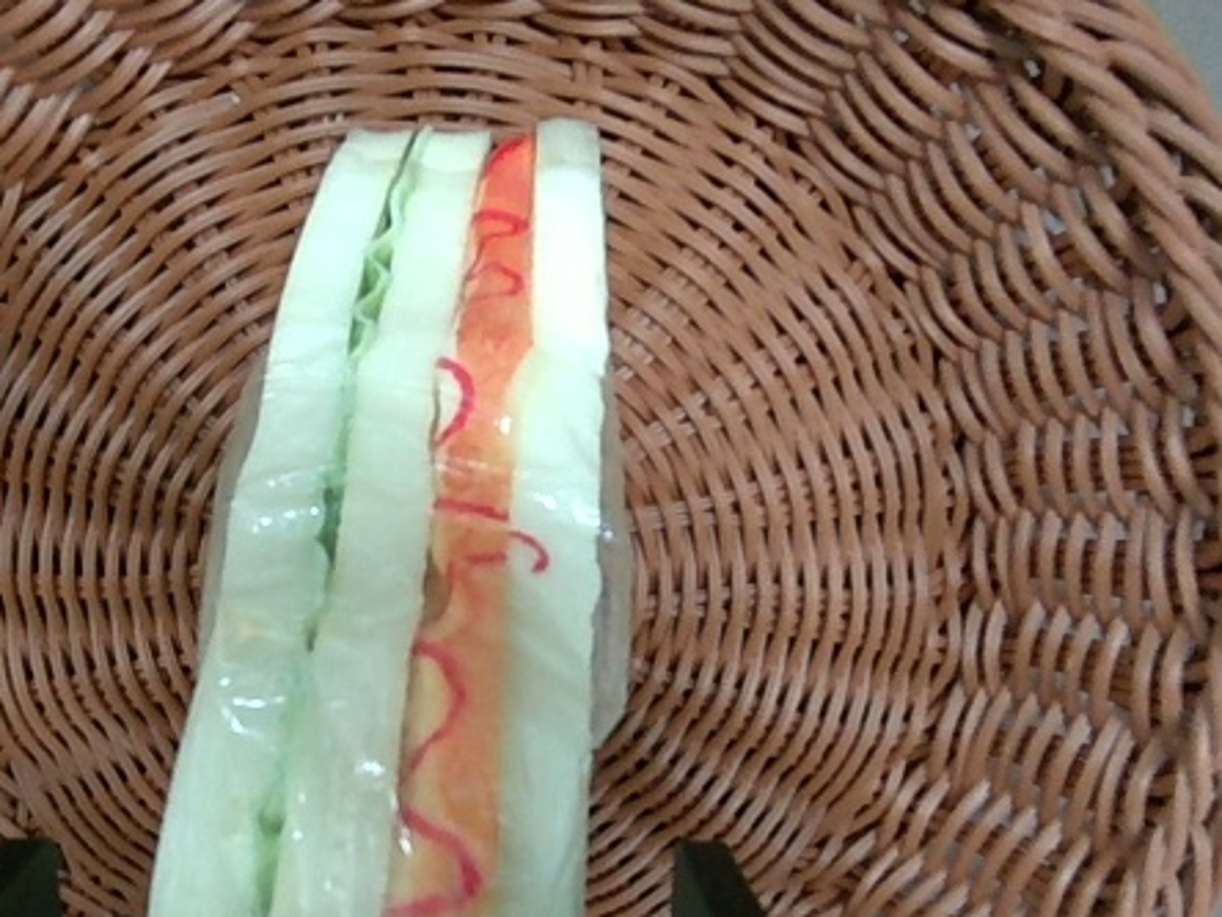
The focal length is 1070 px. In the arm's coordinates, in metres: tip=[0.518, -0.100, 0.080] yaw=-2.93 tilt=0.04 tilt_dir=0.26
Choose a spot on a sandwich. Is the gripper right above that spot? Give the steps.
Sandwich: pixel (405, 643)
Going straight down, the gripper lands at: (374, 863)
Offset right in the picture: about 0.008 m
Offset up in the picture: about 0.043 m
Picture right, in the arm's axes = (cos(yaw), sin(yaw)) = (cos(-2.93), sin(-2.93)) = (-0.978, -0.210)
Picture up, in the arm's axes = (-sin(yaw), cos(yaw)) = (0.210, -0.978)
Move = offset right * picture right + offset up * picture up = 0.008 * (-0.978, -0.210) + 0.043 * (0.210, -0.978) = (0.001, -0.044) m
Target = tip + move = (0.518, -0.100) + (0.001, -0.044) = (0.519, -0.144) m
Length of the move = sqrt(0.001^2 + (-0.044)^2) = 0.044 m
Lined up (within 0.02 m)? 0.044 >= 0.02, so no
